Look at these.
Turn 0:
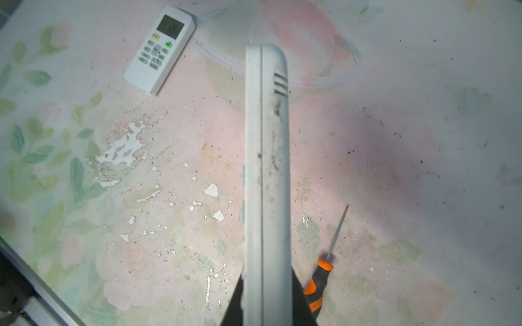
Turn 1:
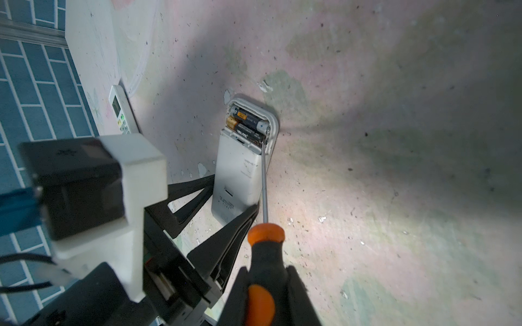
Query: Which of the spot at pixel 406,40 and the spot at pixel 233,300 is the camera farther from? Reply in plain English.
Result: I'd go with the spot at pixel 406,40.
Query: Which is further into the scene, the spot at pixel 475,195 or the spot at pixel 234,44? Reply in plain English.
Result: The spot at pixel 234,44, it's more distant.
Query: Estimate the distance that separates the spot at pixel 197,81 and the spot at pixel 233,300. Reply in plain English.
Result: roughly 20.6 centimetres
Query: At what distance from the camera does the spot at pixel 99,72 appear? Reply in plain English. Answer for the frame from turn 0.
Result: About 30.3 centimetres.
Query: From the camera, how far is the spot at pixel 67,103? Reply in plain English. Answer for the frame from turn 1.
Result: 54.8 centimetres, roughly.
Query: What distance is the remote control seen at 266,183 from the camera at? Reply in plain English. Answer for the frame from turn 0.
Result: Its depth is about 6.4 centimetres.
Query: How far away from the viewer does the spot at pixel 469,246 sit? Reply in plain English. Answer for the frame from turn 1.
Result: About 9.7 centimetres from the camera.
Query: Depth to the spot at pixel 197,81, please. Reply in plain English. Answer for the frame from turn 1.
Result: It's 20.5 centimetres away.
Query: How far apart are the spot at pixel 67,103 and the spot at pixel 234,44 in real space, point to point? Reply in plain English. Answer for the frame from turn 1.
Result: It comes to 68.7 centimetres.
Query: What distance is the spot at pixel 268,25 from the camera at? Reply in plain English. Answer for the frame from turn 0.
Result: Maybe 28.8 centimetres.
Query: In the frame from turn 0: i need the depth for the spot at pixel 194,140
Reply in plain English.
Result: Depth: 27.7 centimetres.
